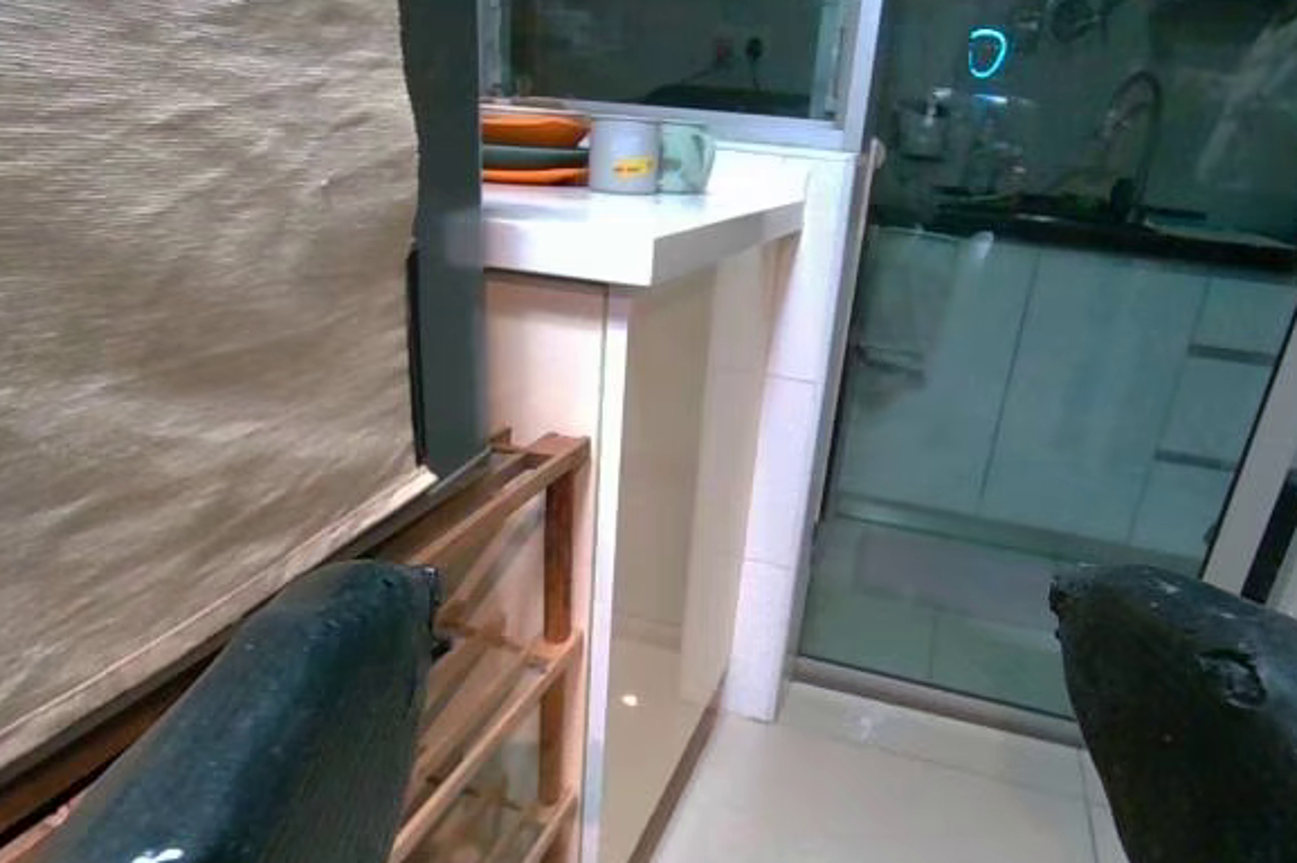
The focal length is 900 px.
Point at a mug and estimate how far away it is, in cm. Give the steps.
Pixel: (623, 140)
Endpoints: (590, 156), (659, 156)
Span in pixels = 659 − 590 = 69 px
Actual span ≈ 7.5 cm
Depth = focal length × actual span ÷ span in pixels = 900 × 7.5 ÷ 69 = 97.8 cm
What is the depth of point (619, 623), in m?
0.804
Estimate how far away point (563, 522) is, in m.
0.714
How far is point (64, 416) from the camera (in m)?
0.299
